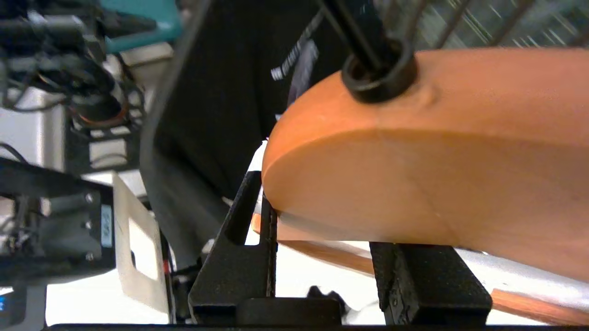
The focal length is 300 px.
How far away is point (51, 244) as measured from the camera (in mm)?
268

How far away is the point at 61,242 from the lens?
0.880 ft

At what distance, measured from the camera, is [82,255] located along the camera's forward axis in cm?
27.0

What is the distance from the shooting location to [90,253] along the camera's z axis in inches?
10.67

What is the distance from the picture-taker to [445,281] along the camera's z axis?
0.07 meters

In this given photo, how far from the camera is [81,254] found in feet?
0.88
